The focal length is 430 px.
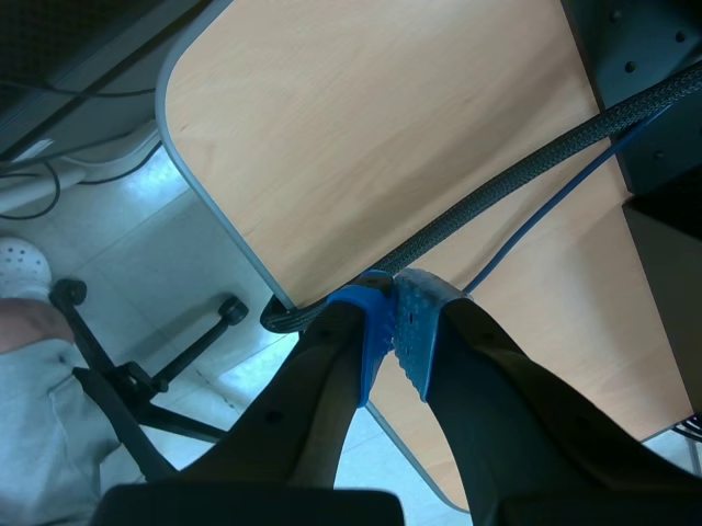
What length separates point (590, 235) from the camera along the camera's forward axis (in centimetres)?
29.7

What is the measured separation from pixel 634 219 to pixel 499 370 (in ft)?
0.86

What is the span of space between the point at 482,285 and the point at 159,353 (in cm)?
109.4

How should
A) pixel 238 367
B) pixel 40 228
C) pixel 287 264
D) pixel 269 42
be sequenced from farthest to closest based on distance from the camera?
pixel 238 367, pixel 40 228, pixel 287 264, pixel 269 42

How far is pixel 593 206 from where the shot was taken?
28.8 cm

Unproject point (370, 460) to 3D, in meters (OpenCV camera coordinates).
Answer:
(0.050, 0.609, 1.378)

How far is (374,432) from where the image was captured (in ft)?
4.34

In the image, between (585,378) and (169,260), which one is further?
(169,260)

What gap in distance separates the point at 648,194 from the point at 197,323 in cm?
107.8

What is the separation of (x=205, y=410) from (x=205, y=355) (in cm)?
19.4

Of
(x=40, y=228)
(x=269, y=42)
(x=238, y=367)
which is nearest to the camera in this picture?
(x=269, y=42)

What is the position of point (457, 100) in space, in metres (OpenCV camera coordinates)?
(0.063, -0.104, 0.261)

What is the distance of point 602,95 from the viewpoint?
0.26 metres

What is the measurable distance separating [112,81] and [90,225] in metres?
0.66

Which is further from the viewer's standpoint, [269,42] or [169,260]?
[169,260]

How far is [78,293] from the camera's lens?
3.486 ft

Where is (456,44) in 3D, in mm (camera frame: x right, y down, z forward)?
(59, -132, 249)

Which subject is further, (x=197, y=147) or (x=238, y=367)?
(x=238, y=367)

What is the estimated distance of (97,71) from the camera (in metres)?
0.44

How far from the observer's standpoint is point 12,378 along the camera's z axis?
549 millimetres

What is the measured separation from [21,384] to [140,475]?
0.22 meters

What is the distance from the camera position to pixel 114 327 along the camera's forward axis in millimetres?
1143

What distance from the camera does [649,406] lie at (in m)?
0.36
